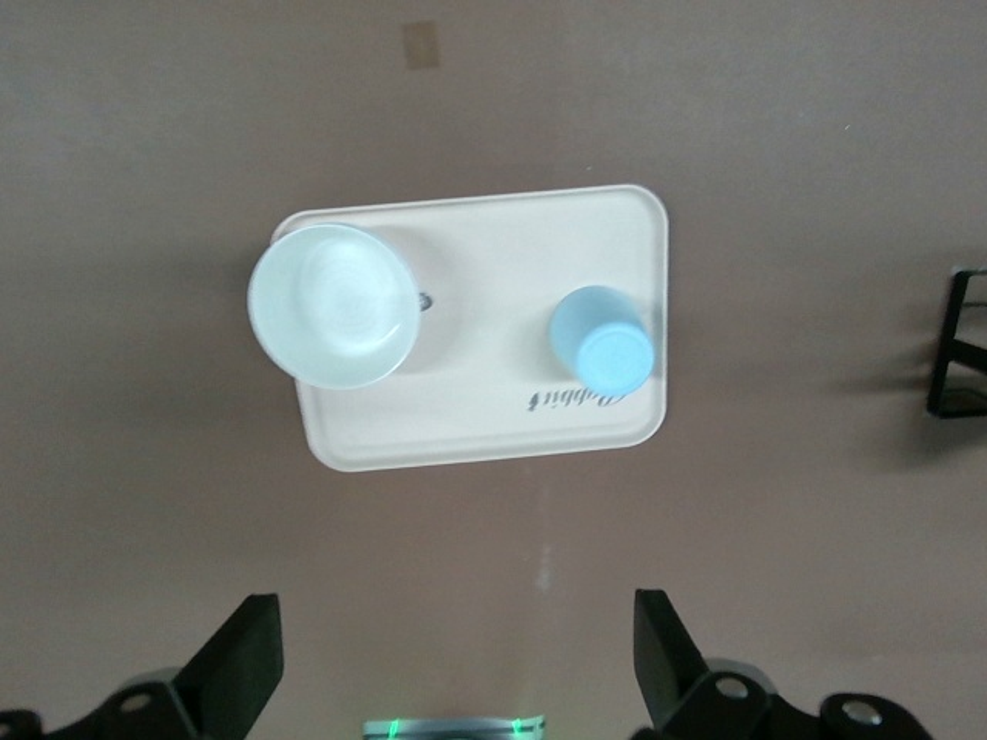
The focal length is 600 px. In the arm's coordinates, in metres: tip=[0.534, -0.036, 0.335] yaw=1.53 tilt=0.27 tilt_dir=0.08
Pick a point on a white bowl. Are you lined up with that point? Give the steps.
White bowl: at (332, 306)
Going straight down, the gripper lands at: (470, 307)
Error right in the picture ≈ -0.105 m
Error up in the picture ≈ 0.008 m
Picture right, in the arm's axes = (cos(yaw), sin(yaw)) = (cos(1.53), sin(1.53)) = (0.041, 0.999)
Picture up, in the arm's axes = (-sin(yaw), cos(yaw)) = (-0.999, 0.041)
Move = error right * picture right + error up * picture up = -0.105 * (0.041, 0.999) + 0.008 * (-0.999, 0.041) = (-0.012, -0.105) m
New position = tip + move = (0.534, -0.036) + (-0.012, -0.105) = (0.522, -0.141) m
Distance to move = sqrt((-0.012)^2 + (-0.105)^2) = 0.106 m
Lined up (within 0.02 m)? 0.106 >= 0.02, so no
